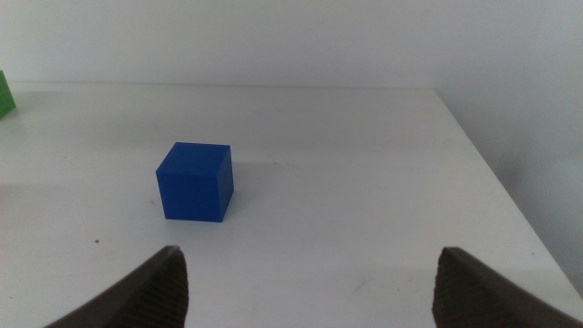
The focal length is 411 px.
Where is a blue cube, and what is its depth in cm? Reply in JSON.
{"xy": [193, 183], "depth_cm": 33.8}
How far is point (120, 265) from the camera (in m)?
0.318
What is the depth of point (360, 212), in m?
0.375
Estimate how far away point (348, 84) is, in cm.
63.4
